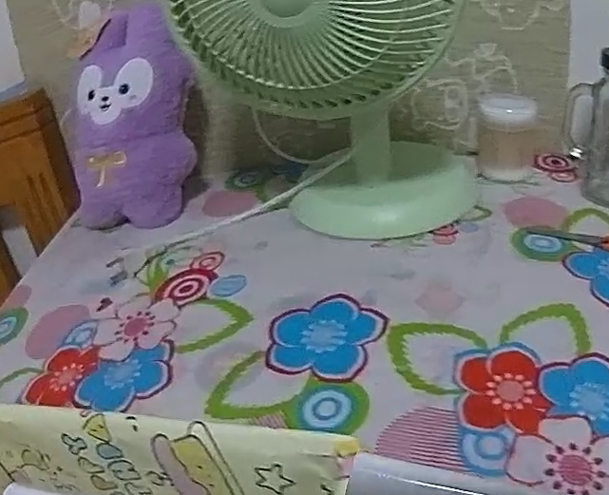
More than 100 cm between the camera and pixel (213, 142)? (Y/N) -> N.
Pixel (106, 71) is how far from the camera? Use a full sentence. -> The distance from the camera to pixel (106, 71) comes out to 54.0 cm.
i need the depth for pixel (296, 489)
Tell me briefly. -> By my estimate, pixel (296, 489) is 19.3 cm from the camera.
What's the distance from my viewpoint to pixel (205, 392)? Tell me briefly. -> Pixel (205, 392) lies at roughly 35.5 cm from the camera.
